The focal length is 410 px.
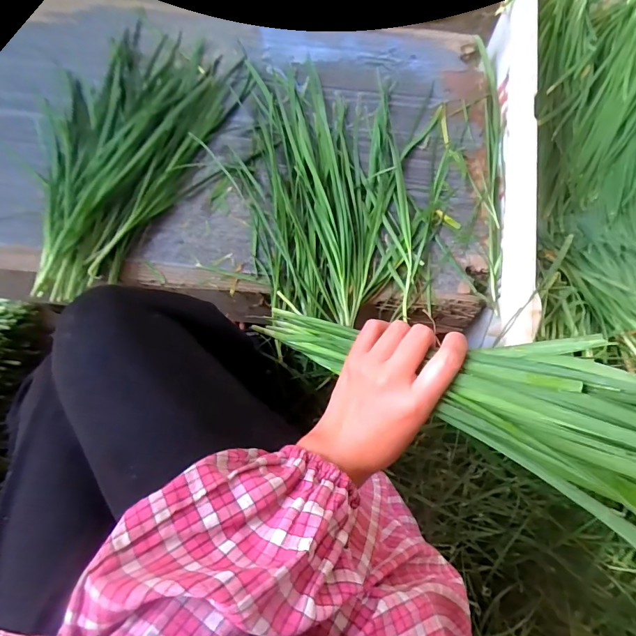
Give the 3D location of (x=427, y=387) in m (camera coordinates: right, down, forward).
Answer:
(0.062, 0.039, 0.227)

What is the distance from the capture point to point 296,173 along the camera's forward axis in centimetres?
48.9

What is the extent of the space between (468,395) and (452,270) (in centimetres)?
24.1

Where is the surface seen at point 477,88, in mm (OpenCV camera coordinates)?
(216, -310, 548)

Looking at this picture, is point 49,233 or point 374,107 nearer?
point 49,233

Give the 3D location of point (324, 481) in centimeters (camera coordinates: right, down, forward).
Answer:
(0.4, 9.5, 23.5)

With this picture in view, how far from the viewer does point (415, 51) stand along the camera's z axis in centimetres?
56.9

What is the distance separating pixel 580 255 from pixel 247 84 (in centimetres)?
50.2

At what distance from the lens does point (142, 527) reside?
19.7 cm

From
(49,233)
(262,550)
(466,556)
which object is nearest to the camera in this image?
(262,550)

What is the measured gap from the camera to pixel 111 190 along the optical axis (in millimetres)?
466

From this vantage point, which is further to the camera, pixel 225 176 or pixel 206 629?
pixel 225 176

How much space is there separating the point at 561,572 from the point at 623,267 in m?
0.452

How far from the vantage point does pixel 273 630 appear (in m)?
0.183

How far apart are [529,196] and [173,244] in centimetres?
39.4

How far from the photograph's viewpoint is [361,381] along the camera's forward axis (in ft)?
0.832

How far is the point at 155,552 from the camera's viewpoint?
0.194m

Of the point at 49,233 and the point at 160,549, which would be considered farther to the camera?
the point at 49,233

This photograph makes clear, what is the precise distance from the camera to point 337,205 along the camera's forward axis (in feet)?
1.555

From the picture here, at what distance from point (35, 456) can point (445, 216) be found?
0.469 meters

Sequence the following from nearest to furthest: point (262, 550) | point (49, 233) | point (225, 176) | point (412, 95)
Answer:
point (262, 550)
point (49, 233)
point (225, 176)
point (412, 95)

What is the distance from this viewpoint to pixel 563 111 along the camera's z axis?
1.909ft

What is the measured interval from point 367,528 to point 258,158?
1.401 feet
